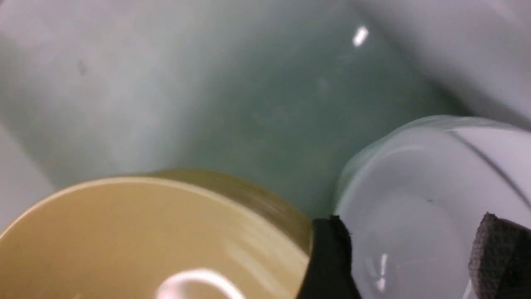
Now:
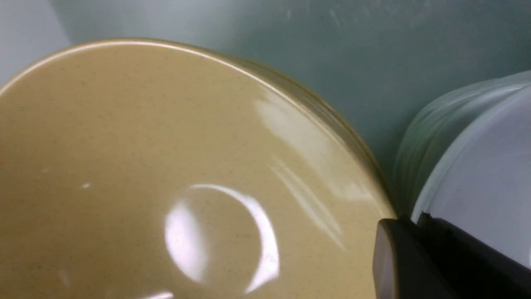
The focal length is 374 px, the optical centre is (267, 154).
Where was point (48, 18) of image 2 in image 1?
[15, 181]
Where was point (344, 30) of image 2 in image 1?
[259, 128]
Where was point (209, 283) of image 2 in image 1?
out of view
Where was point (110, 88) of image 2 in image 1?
[70, 232]
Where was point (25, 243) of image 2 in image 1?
out of view
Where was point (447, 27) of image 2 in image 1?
[334, 106]
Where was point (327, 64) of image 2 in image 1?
[255, 157]
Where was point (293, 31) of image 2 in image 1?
[221, 139]
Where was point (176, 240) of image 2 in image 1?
out of view
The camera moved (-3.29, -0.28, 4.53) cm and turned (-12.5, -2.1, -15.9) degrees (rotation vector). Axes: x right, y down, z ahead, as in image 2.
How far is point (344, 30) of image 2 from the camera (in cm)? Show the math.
In image 1: (259, 128)
Lens distortion: small
Corrected for the turn = (259, 128) rotated by (12.5, 2.1, 15.9) degrees = (292, 45)
Shift in x = 292 - 344 = -52 px
Pixels from centre = 292 - 267 = 25 px
Depth = (focal length × move right - pixels from centre × move ahead) / shift = (374 × (-3.29) - 25 × 4.53) / (-52) = (-1230.46 - 113.25) / (-52) = -1343.71 / (-52) = 25.8 cm
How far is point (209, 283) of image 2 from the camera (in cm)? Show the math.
In image 1: out of view, so can't triangulate
Depth by eye ≈ 24.9 cm
